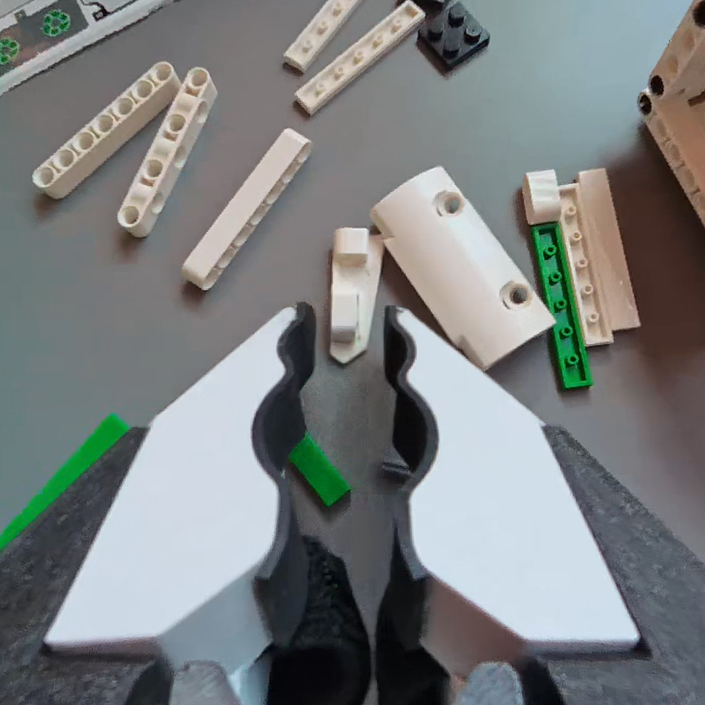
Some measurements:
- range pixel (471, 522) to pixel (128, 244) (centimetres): 14.1
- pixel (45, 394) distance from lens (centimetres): 16.5
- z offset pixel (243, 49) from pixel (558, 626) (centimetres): 12.2
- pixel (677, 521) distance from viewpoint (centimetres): 14.4
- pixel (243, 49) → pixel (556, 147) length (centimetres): 10.4
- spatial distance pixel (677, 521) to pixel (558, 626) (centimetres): 10.2
